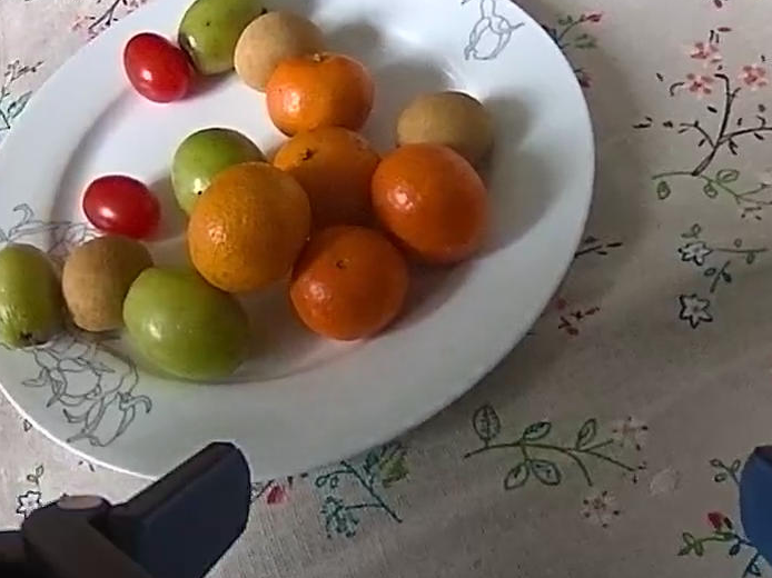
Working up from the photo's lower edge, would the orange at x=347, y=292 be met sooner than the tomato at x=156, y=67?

yes

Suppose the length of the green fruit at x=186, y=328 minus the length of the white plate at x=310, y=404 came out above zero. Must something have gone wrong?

yes

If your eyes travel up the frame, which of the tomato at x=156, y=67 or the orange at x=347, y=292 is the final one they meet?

the tomato

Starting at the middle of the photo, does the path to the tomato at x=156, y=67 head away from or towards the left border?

towards

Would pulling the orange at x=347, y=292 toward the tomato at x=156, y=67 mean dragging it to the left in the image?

yes

